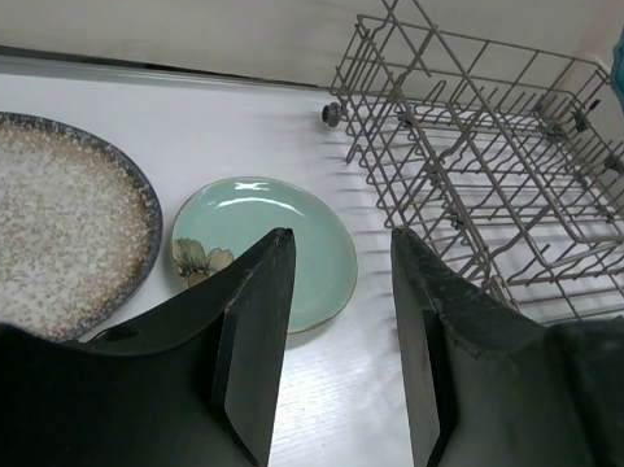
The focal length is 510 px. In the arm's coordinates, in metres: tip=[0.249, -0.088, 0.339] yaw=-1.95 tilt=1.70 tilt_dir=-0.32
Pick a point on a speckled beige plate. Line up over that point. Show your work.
Speckled beige plate: at (52, 228)
Spot straight below the gripper: below the image
Error right in the image: about -0.177 m
Error up in the image: about 0.216 m
Image right, in the arm's axes = (cos(yaw), sin(yaw)) = (cos(-1.95), sin(-1.95)) = (-0.370, -0.929)
Image up, in the arm's axes = (-sin(yaw), cos(yaw)) = (0.929, -0.370)
Move = error right * image right + error up * image up = -0.177 * (-0.370, -0.929) + 0.216 * (0.929, -0.370) = (0.266, 0.085) m
Target = tip + move = (0.249, -0.088) + (0.266, 0.085) = (0.515, -0.003) m
Length of the move = sqrt(0.266^2 + 0.085^2) = 0.279 m
Lined up before moving (within 0.02 m)? 0.279 >= 0.02, so no
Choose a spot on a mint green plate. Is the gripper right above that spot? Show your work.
Mint green plate: at (234, 212)
Spot straight below the gripper: below the image
Error right in the image: about -0.020 m
Error up in the image: about 0.290 m
Image right, in the arm's axes = (cos(yaw), sin(yaw)) = (cos(-1.95), sin(-1.95)) = (-0.370, -0.929)
Image up, in the arm's axes = (-sin(yaw), cos(yaw)) = (0.929, -0.370)
Move = error right * image right + error up * image up = -0.020 * (-0.370, -0.929) + 0.290 * (0.929, -0.370) = (0.277, -0.089) m
Target = tip + move = (0.249, -0.088) + (0.277, -0.089) = (0.526, -0.177) m
Length of the move = sqrt(0.277^2 + (-0.089)^2) = 0.291 m
Lined up (within 0.02 m)? 0.291 >= 0.02, so no
